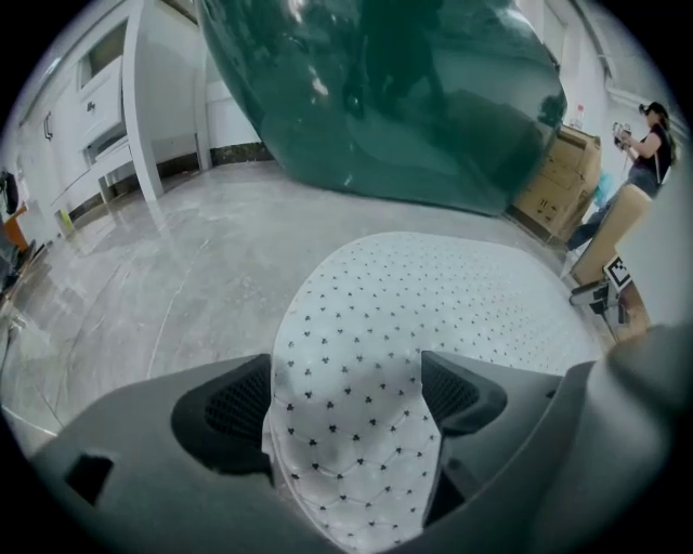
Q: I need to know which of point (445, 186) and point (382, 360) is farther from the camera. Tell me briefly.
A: point (445, 186)
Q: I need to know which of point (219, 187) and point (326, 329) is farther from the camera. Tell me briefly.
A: point (219, 187)
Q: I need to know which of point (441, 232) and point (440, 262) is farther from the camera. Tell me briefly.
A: point (441, 232)
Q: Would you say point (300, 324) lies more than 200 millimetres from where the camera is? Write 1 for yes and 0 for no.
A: 0
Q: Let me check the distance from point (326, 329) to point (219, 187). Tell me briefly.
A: About 492 millimetres, straight-line.
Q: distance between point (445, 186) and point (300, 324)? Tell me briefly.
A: Close to 434 millimetres.
